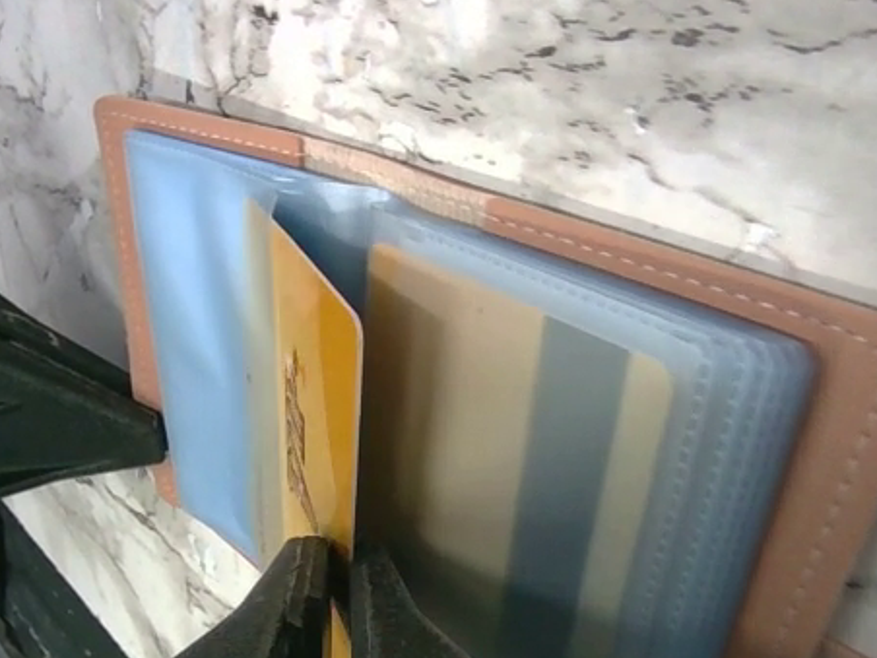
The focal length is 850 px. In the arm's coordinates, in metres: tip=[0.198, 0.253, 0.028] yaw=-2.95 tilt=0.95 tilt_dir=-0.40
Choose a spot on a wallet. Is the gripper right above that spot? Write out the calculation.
Wallet: at (621, 412)
Going straight down, the gripper lands at: (409, 528)
Error right in the image ≈ 0.048 m
Error up in the image ≈ 0.039 m
Image right, in the arm's axes = (cos(yaw), sin(yaw)) = (cos(-2.95), sin(-2.95)) = (-0.982, -0.190)
Image up, in the arm's axes = (-sin(yaw), cos(yaw)) = (0.190, -0.982)
Move = error right · image right + error up · image up = 0.048 · (-0.982, -0.190) + 0.039 · (0.190, -0.982) = (-0.040, -0.047) m
Target = tip + move = (0.198, 0.253) + (-0.040, -0.047) = (0.158, 0.206) m
Distance to move = √((-0.040)² + (-0.047)²) = 0.062 m
Lined up (within 0.02 m)? 0.062 ≥ 0.02, so no
